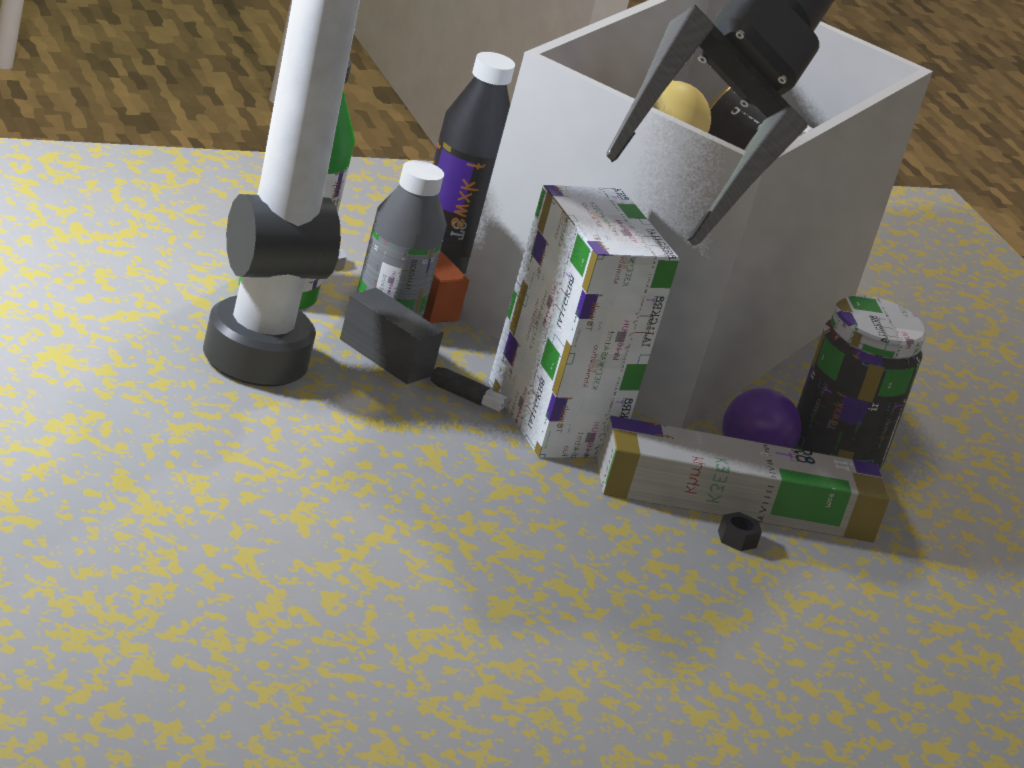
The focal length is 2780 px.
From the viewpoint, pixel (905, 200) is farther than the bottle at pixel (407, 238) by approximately 50 centimetres.
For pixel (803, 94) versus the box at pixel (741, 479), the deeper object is pixel (803, 94).
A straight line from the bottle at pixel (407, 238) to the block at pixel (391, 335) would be 7 centimetres long.
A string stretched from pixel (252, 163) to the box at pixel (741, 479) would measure 54 centimetres.
